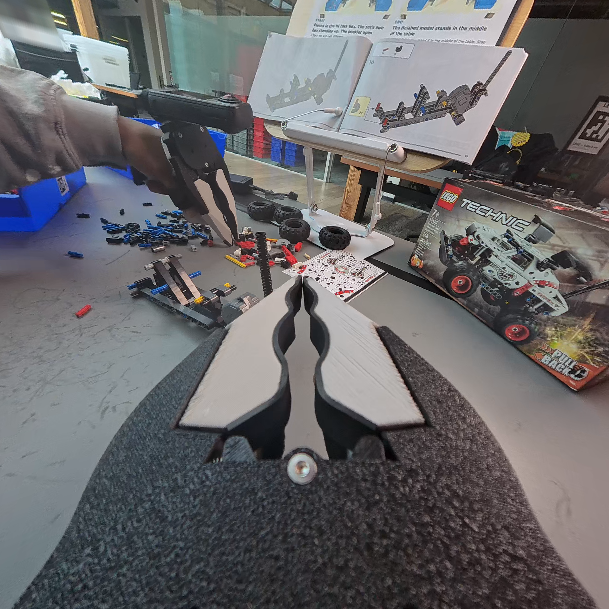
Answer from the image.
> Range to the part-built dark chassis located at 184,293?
0.275 m.
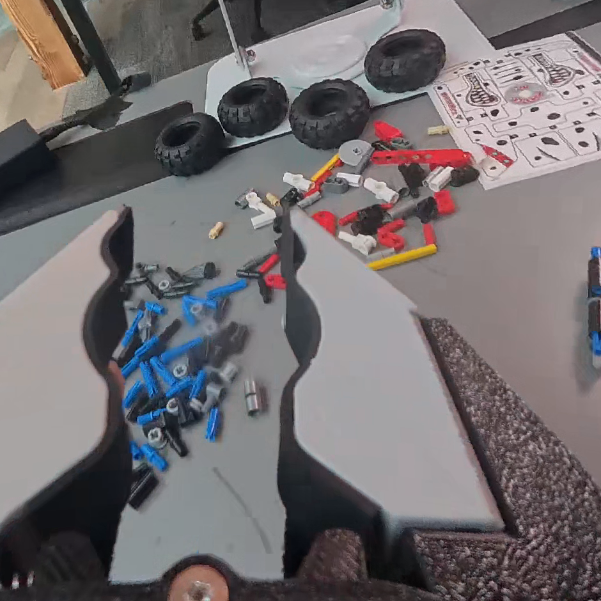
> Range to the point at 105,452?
0.069 m.
